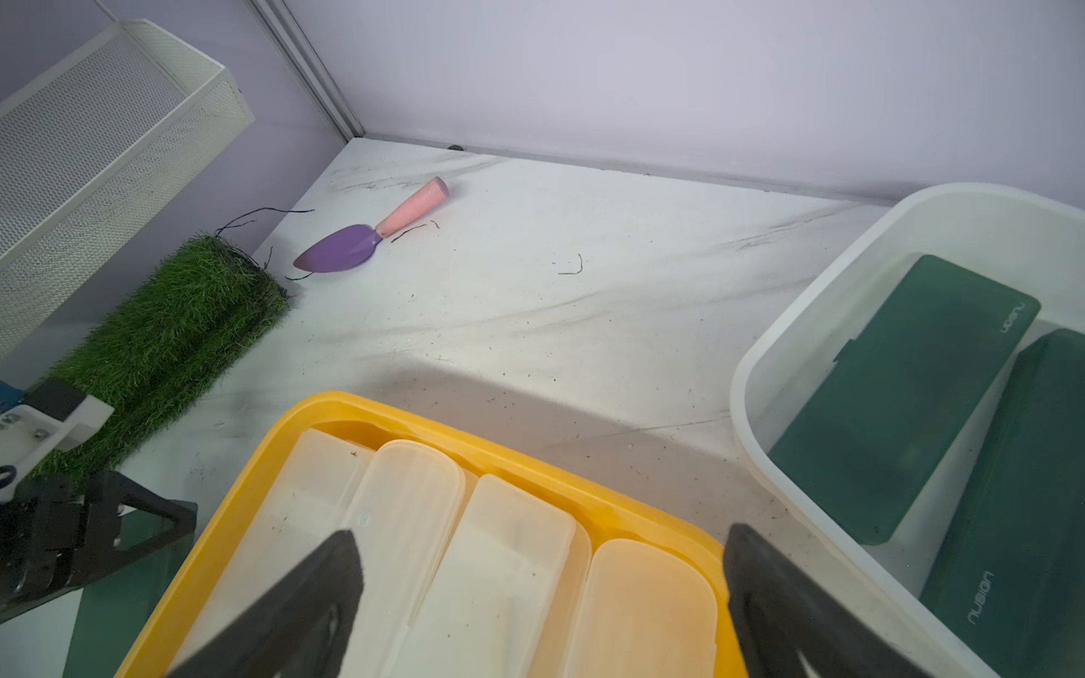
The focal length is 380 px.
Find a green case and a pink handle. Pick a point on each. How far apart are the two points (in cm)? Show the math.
Green case: pixel (864, 443), depth ≈ 23.7 cm
Pink handle: pixel (431, 194), depth ≈ 45.4 cm
Offset across the image ≈ 39.5 cm
Depth offset = 45.4 - 23.7 = 21.7 cm
Total distance = √(offset across the image² + depth offset²) = √(39.5² + 21.7²) = 45.1 cm
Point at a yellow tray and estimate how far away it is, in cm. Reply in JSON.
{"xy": [344, 415], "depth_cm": 29.9}
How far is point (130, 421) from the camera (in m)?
0.405
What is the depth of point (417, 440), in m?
0.280
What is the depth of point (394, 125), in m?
0.617
